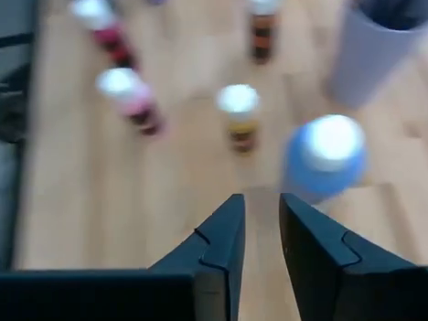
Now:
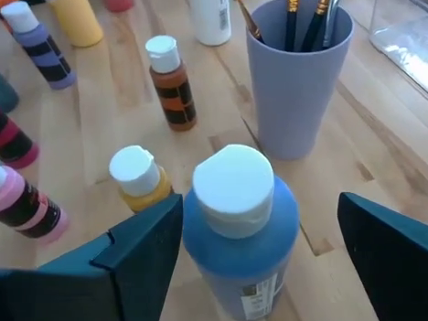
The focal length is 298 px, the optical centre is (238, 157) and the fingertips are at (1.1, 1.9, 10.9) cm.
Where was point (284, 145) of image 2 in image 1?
[350, 95]
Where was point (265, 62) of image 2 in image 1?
[356, 32]
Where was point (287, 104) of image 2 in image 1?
[363, 66]
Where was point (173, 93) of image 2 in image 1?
[263, 33]
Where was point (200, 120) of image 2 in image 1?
[278, 56]
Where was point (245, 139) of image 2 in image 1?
[315, 80]
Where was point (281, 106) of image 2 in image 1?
[357, 66]
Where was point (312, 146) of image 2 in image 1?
[373, 100]
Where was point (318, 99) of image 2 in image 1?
[390, 67]
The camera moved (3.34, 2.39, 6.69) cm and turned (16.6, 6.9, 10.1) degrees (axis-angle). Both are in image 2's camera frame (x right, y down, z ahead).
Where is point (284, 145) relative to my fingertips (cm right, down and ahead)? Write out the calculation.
Match in image 1: (350, 95)
Lens distortion: small
Without the rotation = (350, 95) rotated by (-16.6, -6.9, -10.1) degrees = (304, 168)
Parallax in y = 168 - 145 = 23 px
Pixels from centre = 168 - 157 = 11 px
Depth = (focal length * move down - pixels from centre * move ahead) / parallax = (298 * 2.39 - 11 * 6.69) / 23 = (712.22 - 73.59) / 23 = 638.63 / 23 = 27.8 cm
Right of the camera = (x - centre x) * depth / focal length = (284 - 238) * 27.8 / 298 = 4.3 cm
Down from the camera = (y - centre y) * depth / focal length = (145 - 157) * 27.8 / 298 = -1.1 cm
From the fingertips = (right, down, depth) - fingertips = (4.3, -1.1, 27.8) - (1.1, 1.9, 10.9) = (3.2, -3.0, 16.9) cm
If I closed now, would that point be between the fingertips? no
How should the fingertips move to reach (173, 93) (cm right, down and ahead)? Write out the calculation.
Match in image 1: (263, 33)
Lens distortion: small
Without the rotation = (263, 33) rotated by (-16.6, -6.9, -10.1) degrees = (213, 126)
Parallax in x = 213 - 173 = 40 px
Pixels from centre = 213 - 238 = -25 px
Depth = (focal length * move right - pixels from centre * move ahead) / parallax = (298 * 3.34 - (-25) * 6.69) / 40 = (995.32 - (-167.25)) / 40 = 1162.57 / 40 = 29.1 cm
Right of the camera = (x - centre x) * depth / focal length = (173 - 238) * 29.1 / 298 = -6.3 cm
Down from the camera = (y - centre y) * depth / focal length = (93 - 157) * 29.1 / 298 = -6.2 cm
From the fingertips = (right, down, depth) - fingertips = (-6.3, -6.2, 29.1) - (1.1, 1.9, 10.9) = (-7.4, -8.1, 18.2) cm
If I closed now, would that point be between the fingertips? no
